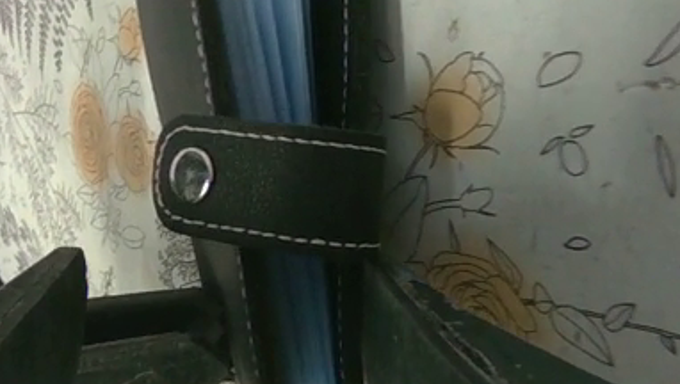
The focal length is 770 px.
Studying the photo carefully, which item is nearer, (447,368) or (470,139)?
(447,368)

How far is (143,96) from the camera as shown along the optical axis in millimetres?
242

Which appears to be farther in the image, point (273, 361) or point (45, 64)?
point (45, 64)

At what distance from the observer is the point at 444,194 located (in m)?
0.148

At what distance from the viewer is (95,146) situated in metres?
0.279

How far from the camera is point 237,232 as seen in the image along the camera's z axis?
0.436 feet

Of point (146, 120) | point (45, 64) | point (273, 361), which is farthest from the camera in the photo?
point (45, 64)

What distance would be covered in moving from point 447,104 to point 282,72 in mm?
33

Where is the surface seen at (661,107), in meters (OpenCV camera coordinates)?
(0.044, -0.012, 0.113)

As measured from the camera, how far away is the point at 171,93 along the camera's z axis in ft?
0.549

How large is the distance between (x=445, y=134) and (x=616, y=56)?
36 millimetres

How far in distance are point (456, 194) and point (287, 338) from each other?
0.044 meters

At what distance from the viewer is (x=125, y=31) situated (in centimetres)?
24.7

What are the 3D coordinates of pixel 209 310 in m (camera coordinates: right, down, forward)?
(-0.032, 0.028, 0.183)

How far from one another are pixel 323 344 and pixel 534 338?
4.1cm

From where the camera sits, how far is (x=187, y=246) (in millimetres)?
232

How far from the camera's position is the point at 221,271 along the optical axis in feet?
0.548

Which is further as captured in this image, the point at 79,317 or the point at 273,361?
the point at 273,361

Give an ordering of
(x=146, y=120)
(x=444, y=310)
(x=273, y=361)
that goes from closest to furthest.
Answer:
1. (x=444, y=310)
2. (x=273, y=361)
3. (x=146, y=120)

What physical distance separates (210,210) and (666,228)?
0.230ft

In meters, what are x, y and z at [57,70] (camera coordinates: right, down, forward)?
(-0.116, -0.050, 0.302)

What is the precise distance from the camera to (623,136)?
0.118 m

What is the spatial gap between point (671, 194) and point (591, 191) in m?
0.012
